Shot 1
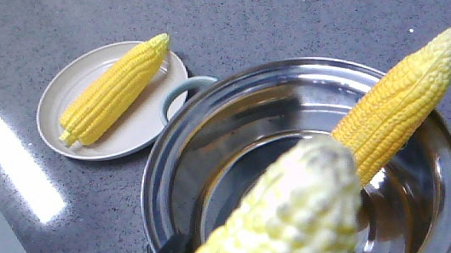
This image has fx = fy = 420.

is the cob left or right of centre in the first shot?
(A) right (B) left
B
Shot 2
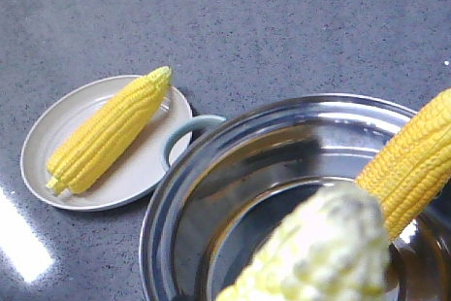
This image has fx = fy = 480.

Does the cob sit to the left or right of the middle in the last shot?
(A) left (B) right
A
